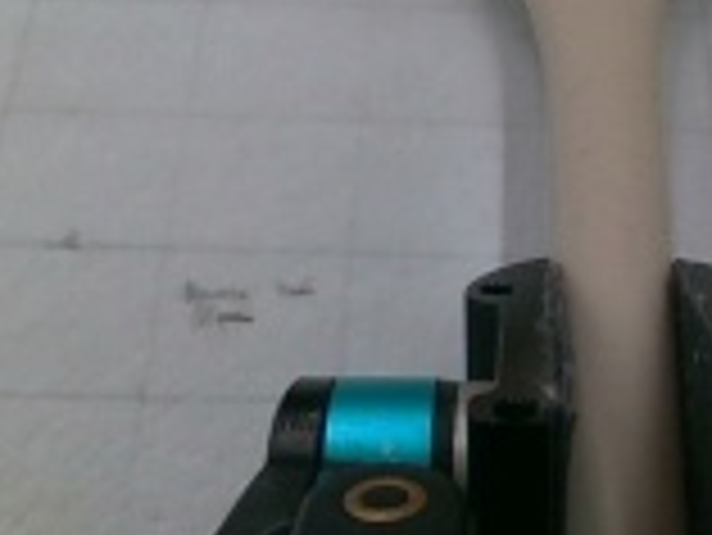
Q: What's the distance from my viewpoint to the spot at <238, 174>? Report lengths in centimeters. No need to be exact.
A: 13 cm
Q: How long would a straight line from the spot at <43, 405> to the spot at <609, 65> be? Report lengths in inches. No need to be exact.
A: 3 in
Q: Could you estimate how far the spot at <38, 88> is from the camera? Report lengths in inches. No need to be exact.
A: 6 in
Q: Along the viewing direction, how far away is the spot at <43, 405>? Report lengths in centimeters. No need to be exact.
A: 12 cm
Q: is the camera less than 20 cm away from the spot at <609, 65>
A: Yes
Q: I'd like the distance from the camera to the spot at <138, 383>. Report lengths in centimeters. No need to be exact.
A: 12 cm
